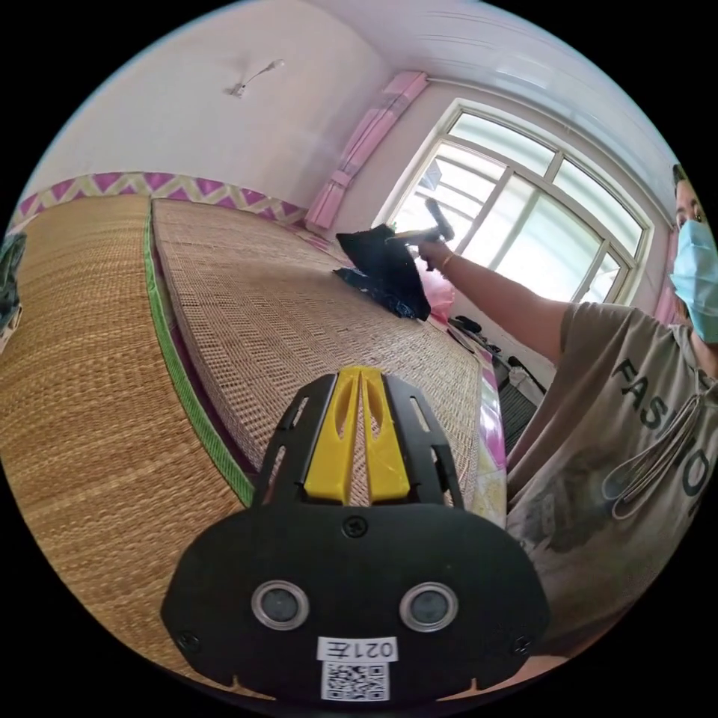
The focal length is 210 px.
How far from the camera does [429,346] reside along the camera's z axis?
0.73 meters

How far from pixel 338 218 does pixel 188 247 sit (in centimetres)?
192.5

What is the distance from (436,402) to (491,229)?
1.93 meters

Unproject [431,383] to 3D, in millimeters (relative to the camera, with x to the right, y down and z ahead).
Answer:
(172, 43, 498)

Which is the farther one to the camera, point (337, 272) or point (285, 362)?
point (337, 272)

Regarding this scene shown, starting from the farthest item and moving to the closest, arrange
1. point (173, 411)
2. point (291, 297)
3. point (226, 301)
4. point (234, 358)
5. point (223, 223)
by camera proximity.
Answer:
point (223, 223), point (291, 297), point (226, 301), point (234, 358), point (173, 411)

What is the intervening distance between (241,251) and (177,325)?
0.49 meters

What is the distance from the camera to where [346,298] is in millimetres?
670

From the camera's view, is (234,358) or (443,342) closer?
(234,358)

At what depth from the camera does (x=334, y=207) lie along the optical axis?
5.940 feet

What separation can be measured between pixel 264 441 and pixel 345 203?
2390 mm

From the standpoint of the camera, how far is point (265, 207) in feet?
5.23

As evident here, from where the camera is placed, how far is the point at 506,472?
0.40 meters

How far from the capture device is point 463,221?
157.4 centimetres

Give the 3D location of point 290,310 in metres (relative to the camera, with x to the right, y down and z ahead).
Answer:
(-0.148, -0.117, 0.420)

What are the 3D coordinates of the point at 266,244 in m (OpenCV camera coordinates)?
(-0.420, -0.540, 0.791)

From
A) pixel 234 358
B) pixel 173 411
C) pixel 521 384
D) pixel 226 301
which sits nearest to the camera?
pixel 173 411

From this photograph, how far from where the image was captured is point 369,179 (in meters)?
1.63

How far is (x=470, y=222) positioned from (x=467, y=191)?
0.36 meters

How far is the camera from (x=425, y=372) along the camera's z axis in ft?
1.75

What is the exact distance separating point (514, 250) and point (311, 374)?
2094mm

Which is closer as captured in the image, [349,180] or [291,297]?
[291,297]

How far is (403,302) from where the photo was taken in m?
0.81
